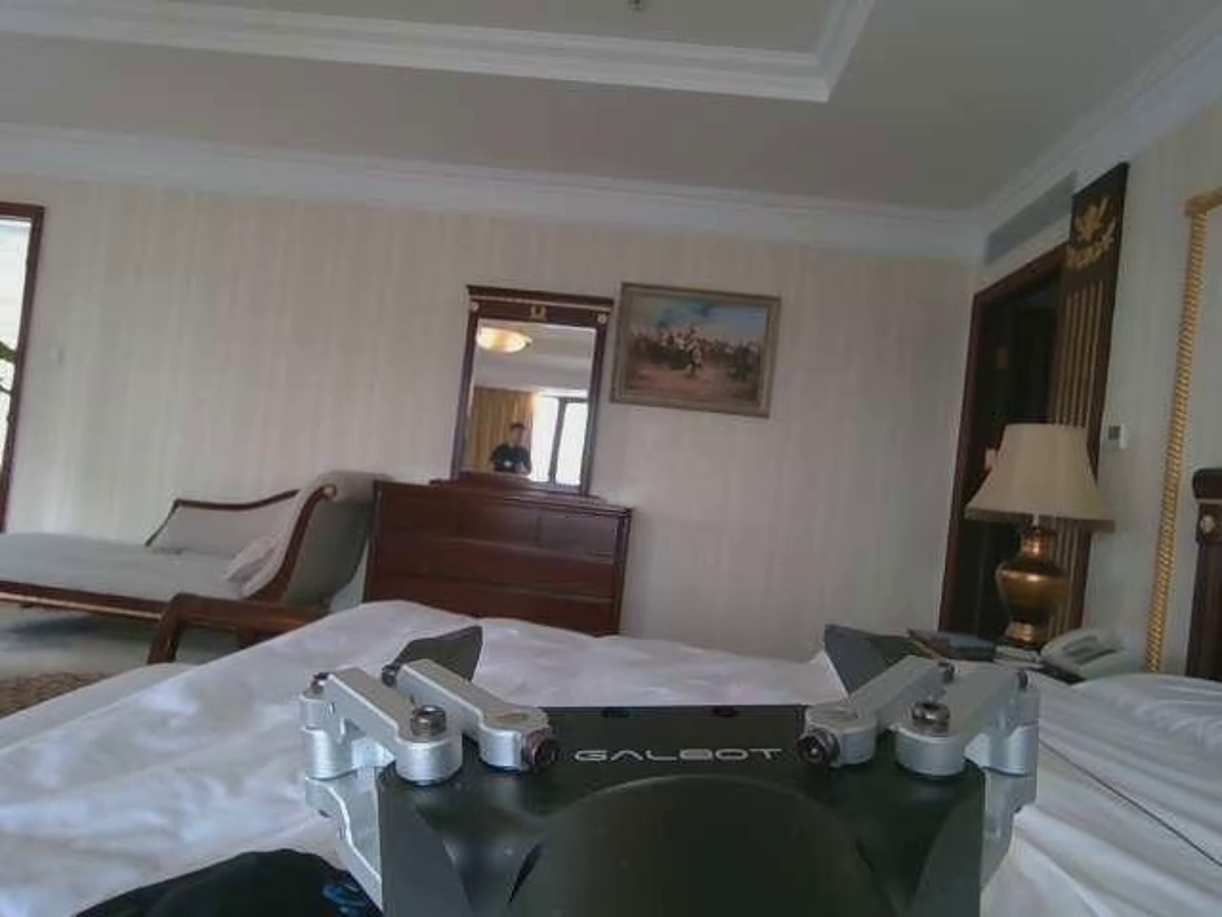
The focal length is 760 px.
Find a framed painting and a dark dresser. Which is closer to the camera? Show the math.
Framed painting: at (694, 348), depth ≈ 369.2 cm
Dark dresser: at (468, 549), depth ≈ 327.0 cm
Depths: 327.0 < 369.2
Closer to the camera: dark dresser
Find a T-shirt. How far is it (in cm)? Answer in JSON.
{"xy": [510, 459], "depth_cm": 370.7}
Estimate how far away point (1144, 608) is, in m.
2.150
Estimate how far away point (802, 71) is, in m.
2.728
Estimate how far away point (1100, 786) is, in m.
0.938
